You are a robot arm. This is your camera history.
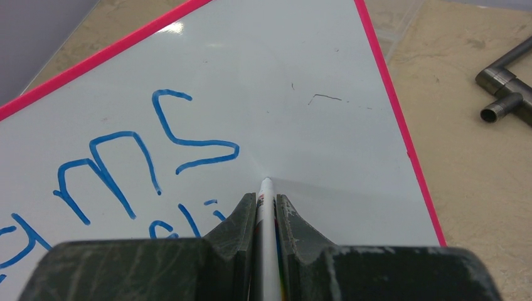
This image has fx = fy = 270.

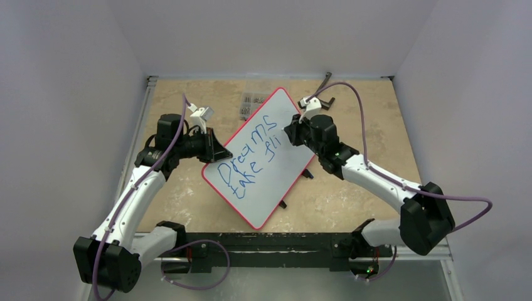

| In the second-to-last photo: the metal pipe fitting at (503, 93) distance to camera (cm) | 30.8 |
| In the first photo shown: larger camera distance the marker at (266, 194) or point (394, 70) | point (394, 70) |
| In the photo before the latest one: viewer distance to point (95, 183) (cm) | 16.5 |
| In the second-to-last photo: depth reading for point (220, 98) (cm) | 16.4 |
